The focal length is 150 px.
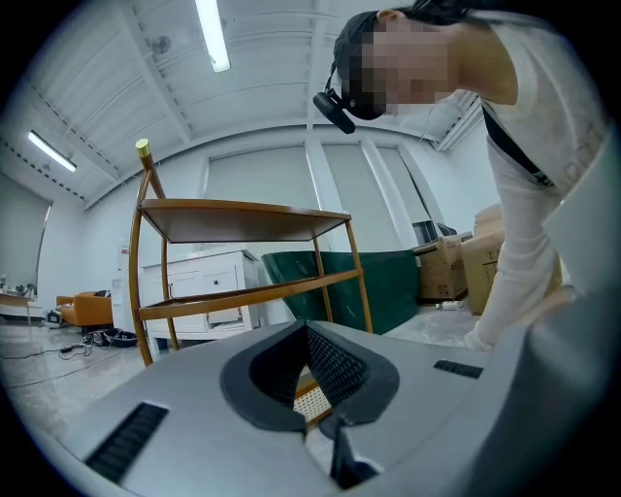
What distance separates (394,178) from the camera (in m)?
2.229

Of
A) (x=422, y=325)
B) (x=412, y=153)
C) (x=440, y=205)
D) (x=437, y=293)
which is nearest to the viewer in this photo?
(x=422, y=325)

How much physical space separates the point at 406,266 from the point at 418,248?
298 millimetres

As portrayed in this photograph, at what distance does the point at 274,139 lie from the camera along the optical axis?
6.536 ft

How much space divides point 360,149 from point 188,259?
9.854 ft

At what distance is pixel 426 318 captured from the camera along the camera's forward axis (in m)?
0.920

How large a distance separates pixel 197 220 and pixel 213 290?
816 millimetres

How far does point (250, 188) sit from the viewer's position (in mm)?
1913

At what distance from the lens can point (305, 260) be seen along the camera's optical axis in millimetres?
895

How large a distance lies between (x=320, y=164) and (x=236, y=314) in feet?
6.802

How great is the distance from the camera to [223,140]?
73.88 inches

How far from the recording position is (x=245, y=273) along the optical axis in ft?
3.388

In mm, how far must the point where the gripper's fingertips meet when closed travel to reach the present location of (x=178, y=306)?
289

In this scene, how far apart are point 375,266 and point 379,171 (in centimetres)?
187.9

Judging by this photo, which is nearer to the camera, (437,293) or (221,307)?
(221,307)

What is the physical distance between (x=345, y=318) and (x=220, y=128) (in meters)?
3.025

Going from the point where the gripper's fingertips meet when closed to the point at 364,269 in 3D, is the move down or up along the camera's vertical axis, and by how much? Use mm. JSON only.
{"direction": "down", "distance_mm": 74}

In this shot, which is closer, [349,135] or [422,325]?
[422,325]

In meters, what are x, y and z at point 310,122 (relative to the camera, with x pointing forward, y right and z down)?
(1.911, 0.011, -2.039)

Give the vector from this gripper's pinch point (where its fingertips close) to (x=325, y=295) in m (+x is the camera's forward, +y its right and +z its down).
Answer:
(0.638, 0.077, 0.188)

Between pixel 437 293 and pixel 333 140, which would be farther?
pixel 333 140

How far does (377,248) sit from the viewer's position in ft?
6.127

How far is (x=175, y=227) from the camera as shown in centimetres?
33.2

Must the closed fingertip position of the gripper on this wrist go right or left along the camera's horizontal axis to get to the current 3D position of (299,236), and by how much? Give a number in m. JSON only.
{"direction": "left", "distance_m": 0.055}

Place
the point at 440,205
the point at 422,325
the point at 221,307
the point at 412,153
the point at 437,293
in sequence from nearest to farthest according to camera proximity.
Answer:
the point at 221,307 → the point at 422,325 → the point at 437,293 → the point at 440,205 → the point at 412,153

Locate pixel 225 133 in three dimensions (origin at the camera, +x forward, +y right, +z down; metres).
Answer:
(1.736, -1.303, -1.816)

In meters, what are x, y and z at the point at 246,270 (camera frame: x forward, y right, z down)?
(1.108, -0.497, 0.164)
